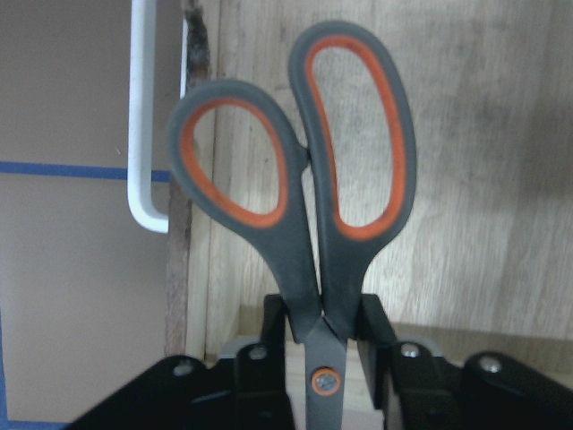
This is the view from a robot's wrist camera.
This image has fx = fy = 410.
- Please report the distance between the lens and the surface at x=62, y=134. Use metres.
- It's roughly 0.353 metres from the lens.
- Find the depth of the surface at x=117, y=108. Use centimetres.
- I'd say 35.2 centimetres.
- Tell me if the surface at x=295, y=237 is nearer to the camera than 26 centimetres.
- Yes
